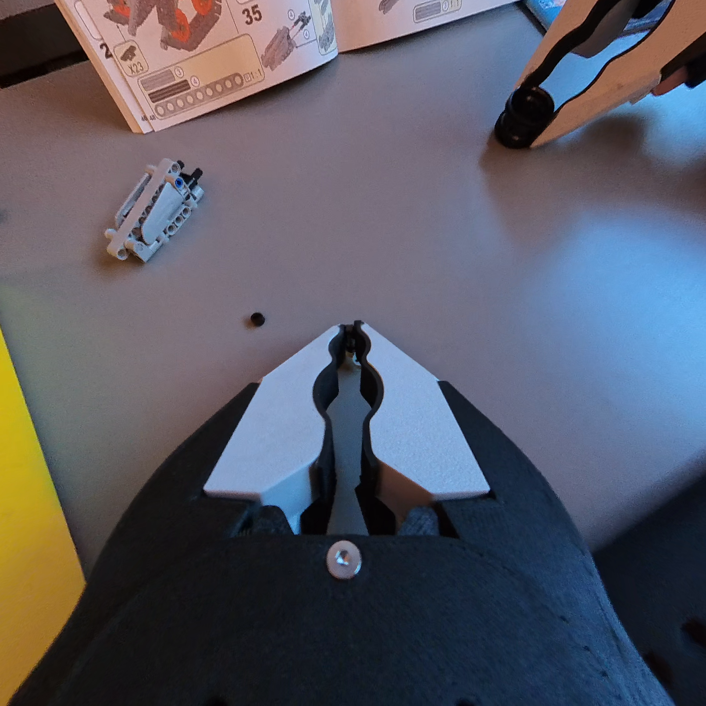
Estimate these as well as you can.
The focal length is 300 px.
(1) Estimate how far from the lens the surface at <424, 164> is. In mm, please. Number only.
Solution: 213
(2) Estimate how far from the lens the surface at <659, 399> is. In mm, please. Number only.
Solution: 154
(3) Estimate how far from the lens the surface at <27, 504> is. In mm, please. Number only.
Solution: 131
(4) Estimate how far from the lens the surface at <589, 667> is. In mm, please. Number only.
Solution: 39
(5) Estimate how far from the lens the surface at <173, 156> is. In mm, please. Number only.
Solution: 225
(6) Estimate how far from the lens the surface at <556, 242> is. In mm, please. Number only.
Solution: 187
